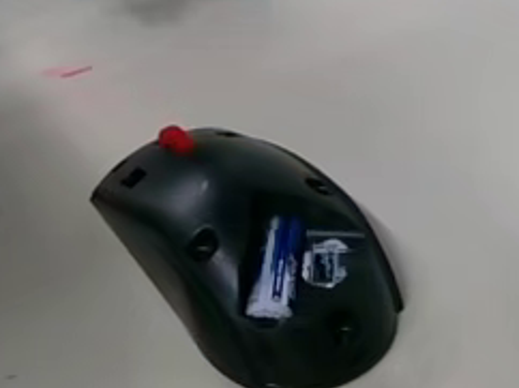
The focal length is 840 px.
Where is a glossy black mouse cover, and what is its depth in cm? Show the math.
Pixel: (256, 247)
Endpoints: (179, 313), (344, 193)
Apparent size = √((344 − 179)² + (313 − 193)²) = 204 px
True size ≈ 5.9 cm
Depth = focal length × true size ÷ apparent size = 840 × 5.9 ÷ 204 = 24.3 cm
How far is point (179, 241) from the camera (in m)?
0.24
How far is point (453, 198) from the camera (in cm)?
27.3
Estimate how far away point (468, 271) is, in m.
0.25
